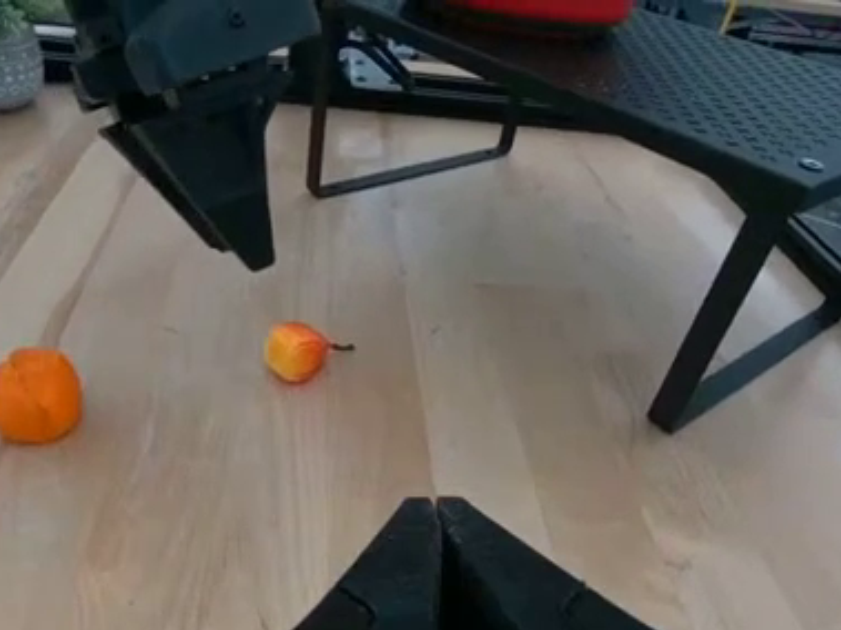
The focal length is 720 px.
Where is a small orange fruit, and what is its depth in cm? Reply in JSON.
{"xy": [34, 395], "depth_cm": 30.0}
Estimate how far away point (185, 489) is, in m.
0.303
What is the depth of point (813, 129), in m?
0.328
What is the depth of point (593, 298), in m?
0.460
